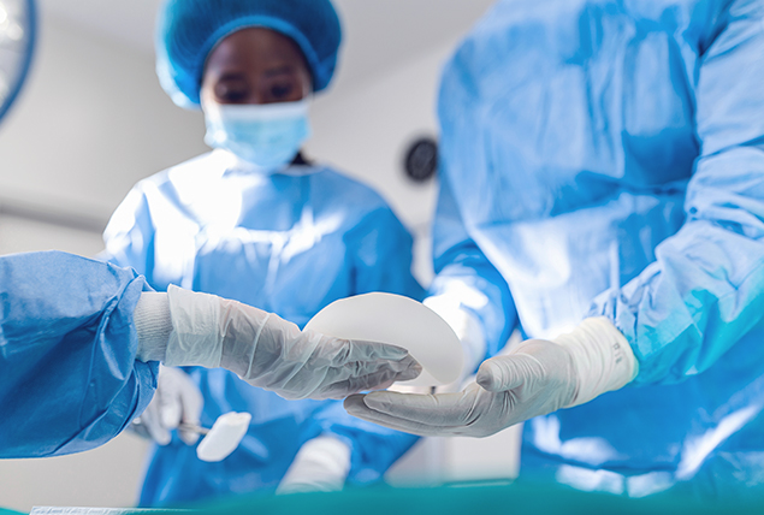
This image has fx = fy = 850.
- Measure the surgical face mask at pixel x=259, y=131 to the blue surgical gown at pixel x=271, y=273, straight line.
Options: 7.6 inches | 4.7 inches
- 7.6 inches
